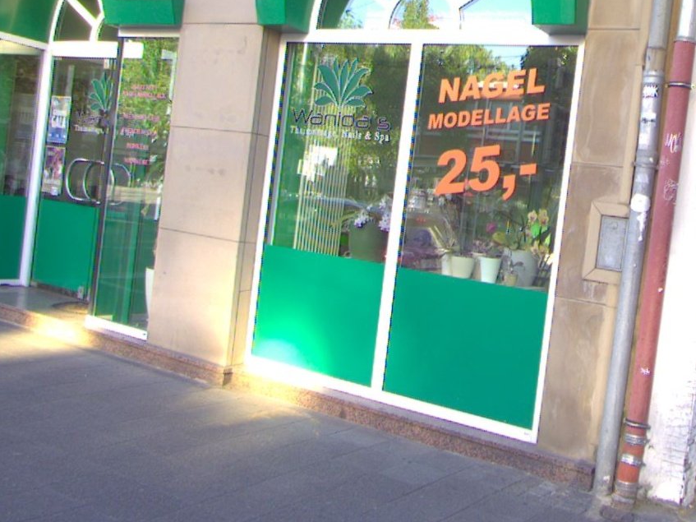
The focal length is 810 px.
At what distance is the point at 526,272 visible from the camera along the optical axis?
16.6ft

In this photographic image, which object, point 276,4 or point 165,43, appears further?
point 165,43

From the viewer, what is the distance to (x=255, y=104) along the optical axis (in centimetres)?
577

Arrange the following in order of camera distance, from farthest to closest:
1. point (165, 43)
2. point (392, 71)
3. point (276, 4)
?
1. point (392, 71)
2. point (165, 43)
3. point (276, 4)

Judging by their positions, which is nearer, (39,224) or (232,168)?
(232,168)

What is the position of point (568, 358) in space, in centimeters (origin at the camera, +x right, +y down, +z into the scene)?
(121, 52, 435)

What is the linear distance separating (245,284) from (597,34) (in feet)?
9.67

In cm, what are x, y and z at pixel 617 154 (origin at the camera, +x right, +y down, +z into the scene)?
(144, -55, 418)

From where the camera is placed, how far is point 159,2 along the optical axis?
6213 millimetres

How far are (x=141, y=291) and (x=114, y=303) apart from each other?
0.45 meters

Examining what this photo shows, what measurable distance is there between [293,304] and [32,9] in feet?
14.3

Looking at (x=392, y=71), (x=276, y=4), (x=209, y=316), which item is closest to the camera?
(x=276, y=4)

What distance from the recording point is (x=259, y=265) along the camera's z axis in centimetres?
597

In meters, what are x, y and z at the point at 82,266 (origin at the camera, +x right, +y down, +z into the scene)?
(-2.34, 0.04, 8.02)

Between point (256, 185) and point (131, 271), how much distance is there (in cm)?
160

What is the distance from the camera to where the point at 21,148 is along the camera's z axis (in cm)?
1031

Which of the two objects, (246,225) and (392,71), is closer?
(246,225)

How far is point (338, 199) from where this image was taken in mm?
6325

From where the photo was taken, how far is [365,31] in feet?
20.9

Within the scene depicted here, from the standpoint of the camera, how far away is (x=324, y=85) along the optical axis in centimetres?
599

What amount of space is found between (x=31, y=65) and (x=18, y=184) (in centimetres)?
225

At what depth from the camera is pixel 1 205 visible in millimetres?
8335

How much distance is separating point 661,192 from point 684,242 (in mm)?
310
